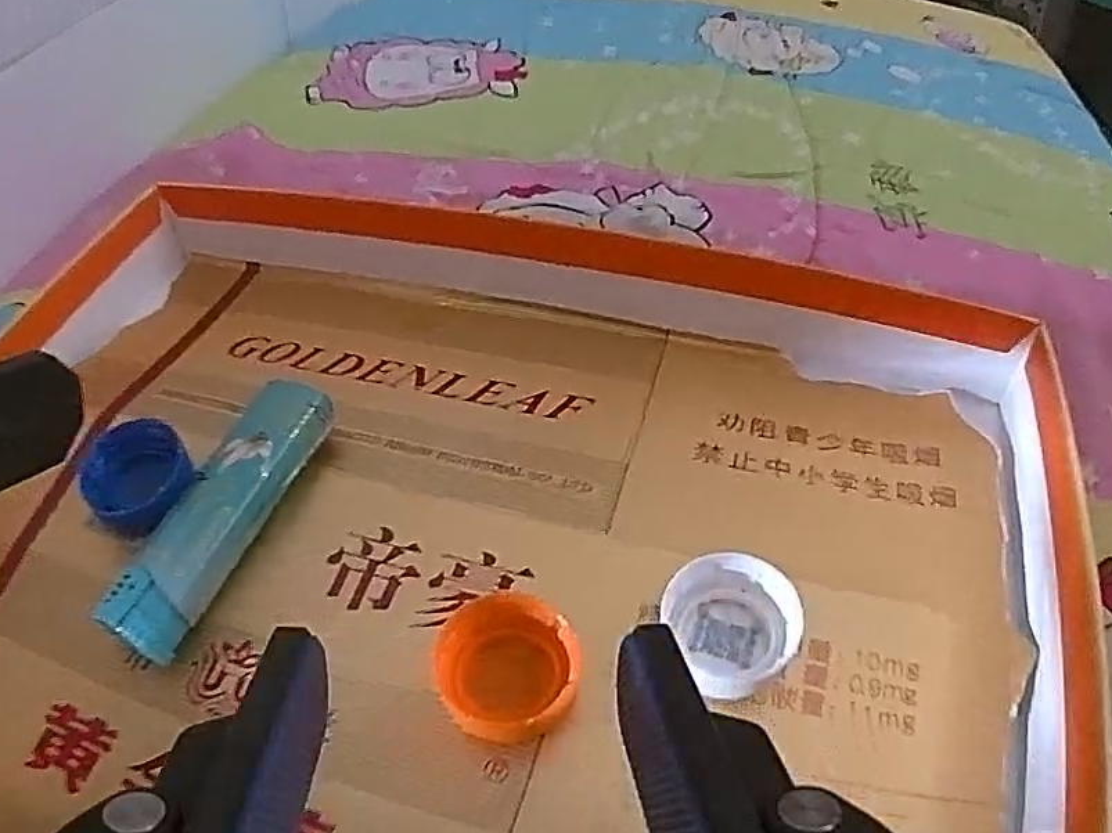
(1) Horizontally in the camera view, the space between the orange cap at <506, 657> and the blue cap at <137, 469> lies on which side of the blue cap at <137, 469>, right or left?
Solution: right
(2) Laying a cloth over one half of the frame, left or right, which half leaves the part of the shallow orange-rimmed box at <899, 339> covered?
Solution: right
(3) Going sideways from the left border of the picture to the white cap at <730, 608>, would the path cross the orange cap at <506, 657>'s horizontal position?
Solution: yes
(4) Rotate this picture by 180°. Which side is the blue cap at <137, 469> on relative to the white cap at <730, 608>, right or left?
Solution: right
